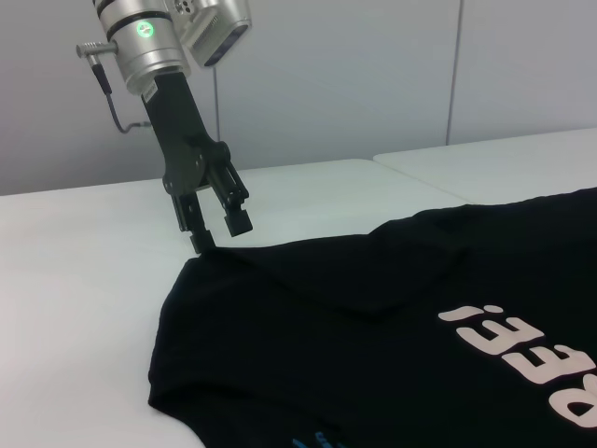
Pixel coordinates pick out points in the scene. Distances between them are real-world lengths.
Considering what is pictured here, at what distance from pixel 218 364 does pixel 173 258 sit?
194 millimetres

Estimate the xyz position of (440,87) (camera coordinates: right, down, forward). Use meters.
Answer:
(0.229, -0.233, 0.954)

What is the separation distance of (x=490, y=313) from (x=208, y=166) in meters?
0.245

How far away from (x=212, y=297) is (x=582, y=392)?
257 mm

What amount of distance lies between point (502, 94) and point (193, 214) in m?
0.697

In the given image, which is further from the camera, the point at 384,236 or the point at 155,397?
the point at 384,236

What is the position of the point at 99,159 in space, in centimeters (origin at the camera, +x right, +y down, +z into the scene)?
(-30.1, -9.8, 83.6)

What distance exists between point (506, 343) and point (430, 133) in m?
0.650

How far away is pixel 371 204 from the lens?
66.3 centimetres

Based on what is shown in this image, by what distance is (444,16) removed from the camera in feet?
2.987

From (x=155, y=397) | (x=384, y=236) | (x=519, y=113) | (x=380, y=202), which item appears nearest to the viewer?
(x=155, y=397)

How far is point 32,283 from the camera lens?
1.558 ft

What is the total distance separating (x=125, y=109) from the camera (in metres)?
0.830

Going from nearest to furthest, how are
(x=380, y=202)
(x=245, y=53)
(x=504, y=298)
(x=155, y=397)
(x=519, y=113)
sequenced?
(x=155, y=397)
(x=504, y=298)
(x=380, y=202)
(x=245, y=53)
(x=519, y=113)

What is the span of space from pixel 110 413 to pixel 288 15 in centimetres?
67.6

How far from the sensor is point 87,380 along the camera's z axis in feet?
1.155

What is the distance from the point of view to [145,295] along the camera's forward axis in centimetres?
45.6

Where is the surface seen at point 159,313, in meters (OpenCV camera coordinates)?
(-0.110, 0.066, 0.432)

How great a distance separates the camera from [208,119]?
2.854 feet

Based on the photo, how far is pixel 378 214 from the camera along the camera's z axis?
0.634 meters

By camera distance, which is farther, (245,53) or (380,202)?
(245,53)

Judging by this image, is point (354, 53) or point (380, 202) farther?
point (354, 53)

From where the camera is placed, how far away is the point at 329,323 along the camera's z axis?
403 mm
